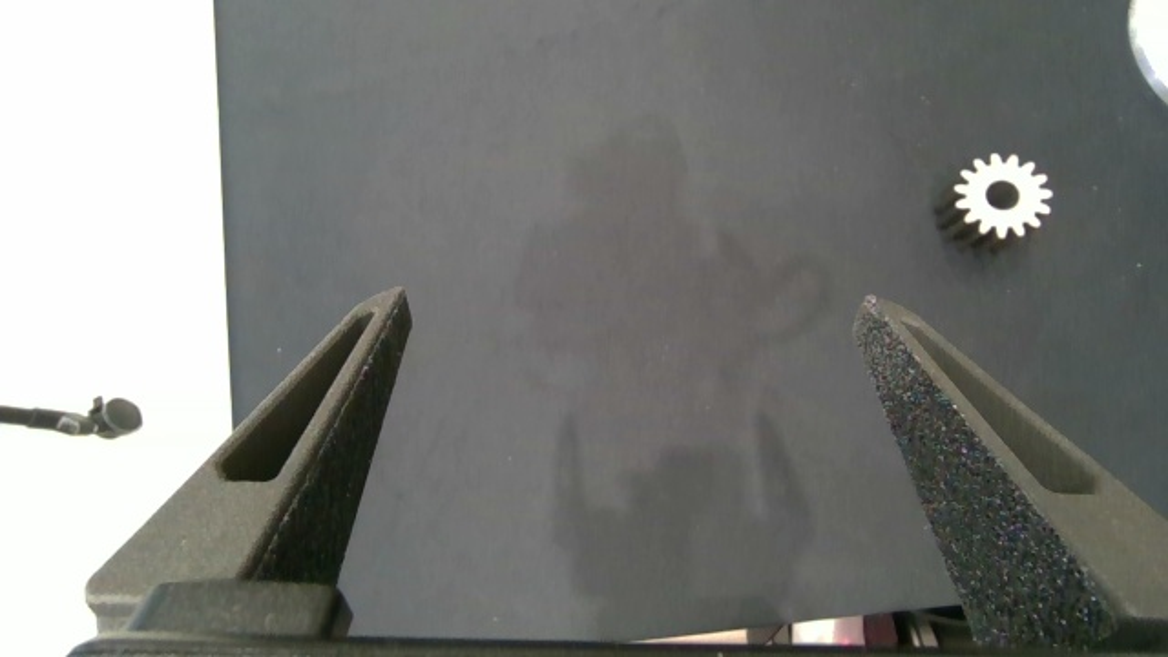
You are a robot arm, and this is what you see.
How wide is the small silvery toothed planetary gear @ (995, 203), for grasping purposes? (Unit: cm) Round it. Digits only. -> 4
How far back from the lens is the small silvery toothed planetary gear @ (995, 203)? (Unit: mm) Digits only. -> 288
